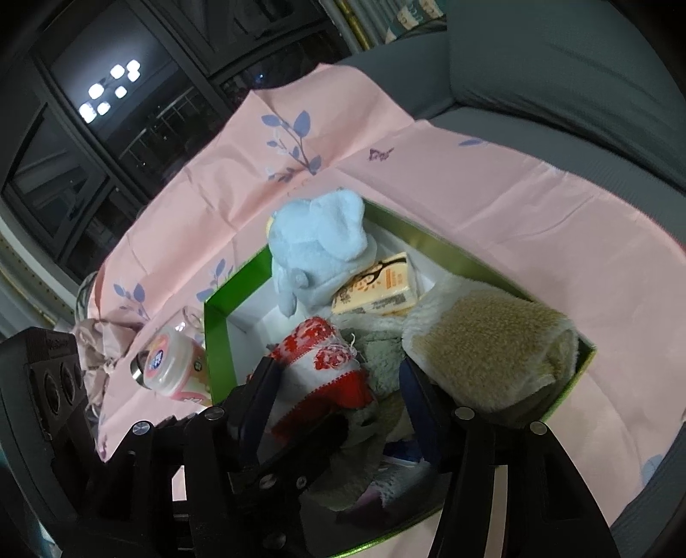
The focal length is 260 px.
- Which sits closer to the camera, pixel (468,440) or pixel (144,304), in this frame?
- pixel (468,440)
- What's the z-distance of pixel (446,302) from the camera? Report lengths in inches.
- about 4.9 inches
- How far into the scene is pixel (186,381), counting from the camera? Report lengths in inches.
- about 7.8 inches
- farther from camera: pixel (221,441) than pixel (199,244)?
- no
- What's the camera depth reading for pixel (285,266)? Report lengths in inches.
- about 8.9 inches
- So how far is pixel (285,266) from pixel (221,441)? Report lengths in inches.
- about 6.9 inches
